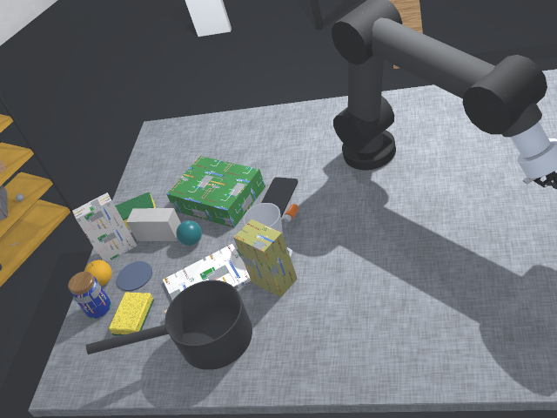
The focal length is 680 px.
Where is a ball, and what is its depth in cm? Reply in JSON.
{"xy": [189, 232], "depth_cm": 167.8}
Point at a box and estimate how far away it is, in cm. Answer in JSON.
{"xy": [104, 227], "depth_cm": 169.1}
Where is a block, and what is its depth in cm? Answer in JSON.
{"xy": [153, 224], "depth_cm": 171.8}
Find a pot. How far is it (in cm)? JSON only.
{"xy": [198, 325], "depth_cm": 153.0}
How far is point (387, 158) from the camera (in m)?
1.753
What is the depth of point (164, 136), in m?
2.094
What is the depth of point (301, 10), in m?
3.790
